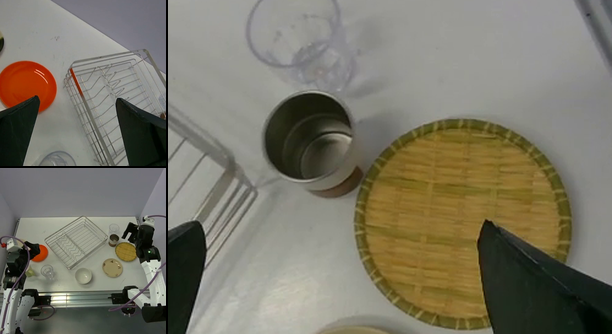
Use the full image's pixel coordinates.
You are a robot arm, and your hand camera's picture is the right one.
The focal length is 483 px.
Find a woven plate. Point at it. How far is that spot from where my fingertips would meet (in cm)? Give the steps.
Where the fingertips would meet: at (339, 235), depth ≈ 14.9 cm
Woven plate: at (463, 221), depth ≈ 41.9 cm
Ahead = object depth - fingertip depth = 41.9 - 14.9 = 27.0 cm
Right of the fingertips ≈ 9.8 cm
Down from the fingertips ≈ 2.2 cm
Total distance = sqrt(ahead^2 + right^2 + down^2) = sqrt(27.0^2 + 9.8^2 + 2.2^2) = 28.8 cm
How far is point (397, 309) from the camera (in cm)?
41.6
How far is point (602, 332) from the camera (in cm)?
7.4
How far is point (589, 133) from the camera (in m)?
0.425
